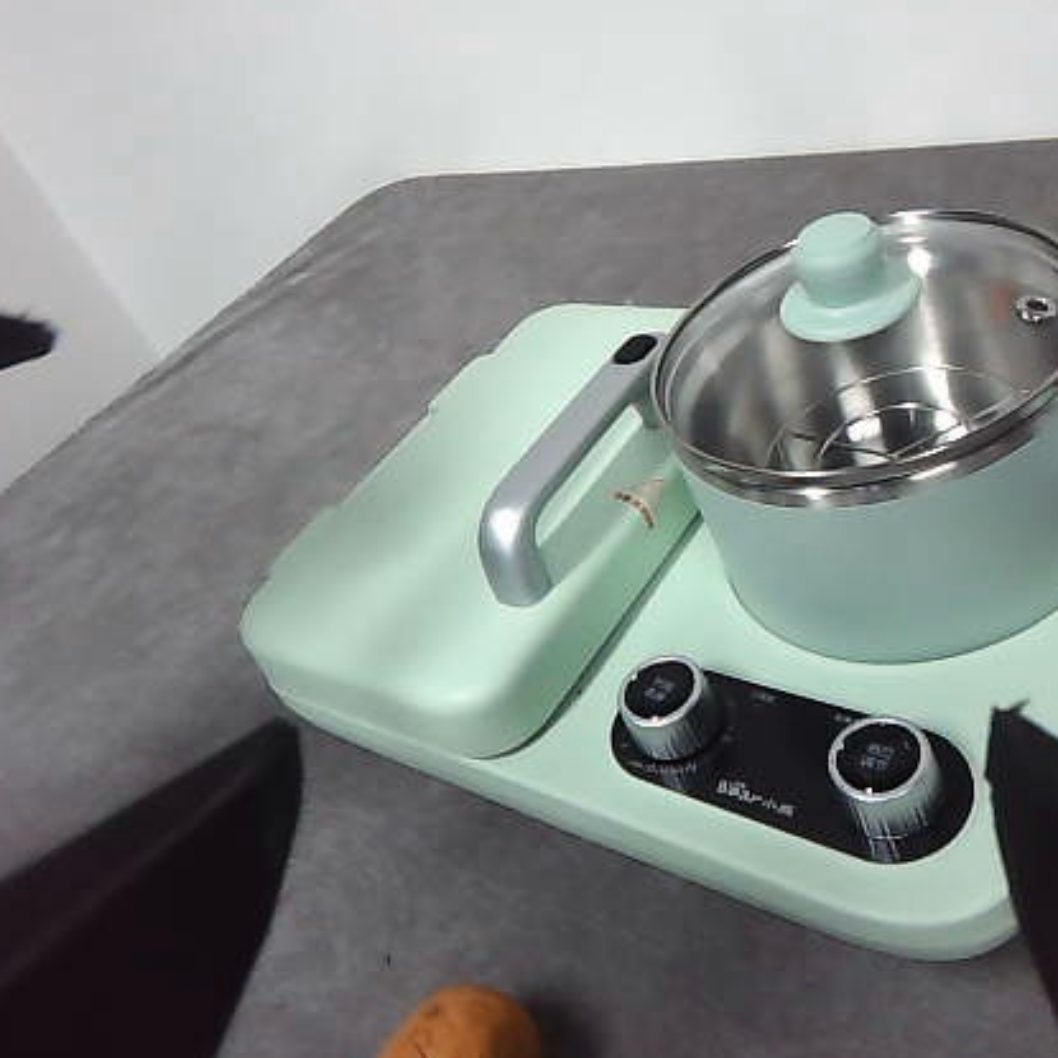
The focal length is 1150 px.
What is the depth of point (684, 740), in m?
0.40
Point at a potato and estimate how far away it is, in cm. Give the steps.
Position in the image: (465, 1041)
Endpoints: (391, 1038), (539, 1038)
Span in pixels = 539 - 391 = 148 px
Actual span ≈ 4.8 cm
Depth = focal length × actual span / span in pixels = 1150 × 4.8 / 148 = 37.3 cm
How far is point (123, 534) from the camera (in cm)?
76.9
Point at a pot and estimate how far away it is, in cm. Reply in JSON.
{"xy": [964, 347], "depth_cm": 38.1}
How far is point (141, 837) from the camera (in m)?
0.09
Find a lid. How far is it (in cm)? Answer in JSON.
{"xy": [880, 355], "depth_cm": 39.0}
